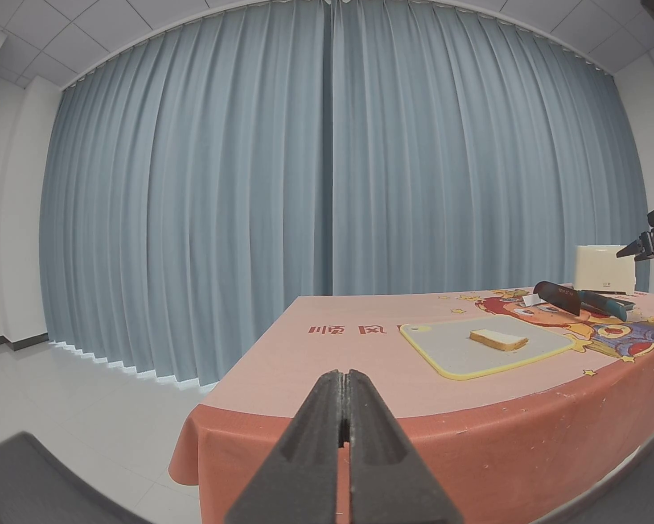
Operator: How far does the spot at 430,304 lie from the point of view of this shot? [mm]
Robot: about 589 mm
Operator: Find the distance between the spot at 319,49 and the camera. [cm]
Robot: about 116.1 cm
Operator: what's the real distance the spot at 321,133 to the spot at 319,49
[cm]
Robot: about 64.6 cm
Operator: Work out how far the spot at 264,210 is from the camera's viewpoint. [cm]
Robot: about 126.2 cm
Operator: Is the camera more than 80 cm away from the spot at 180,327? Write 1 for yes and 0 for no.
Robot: 1
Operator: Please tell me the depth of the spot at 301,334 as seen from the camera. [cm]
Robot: about 40.9 cm
